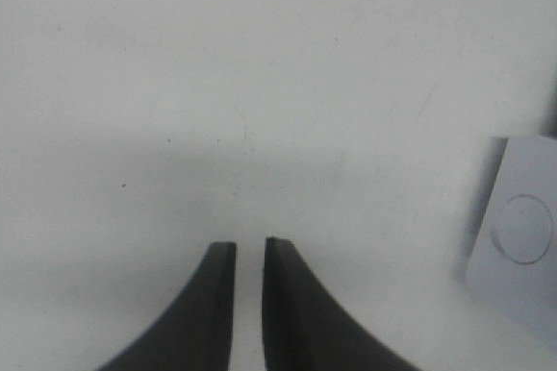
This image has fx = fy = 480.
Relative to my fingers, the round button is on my right.
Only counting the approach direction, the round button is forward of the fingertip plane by 123 millimeters.
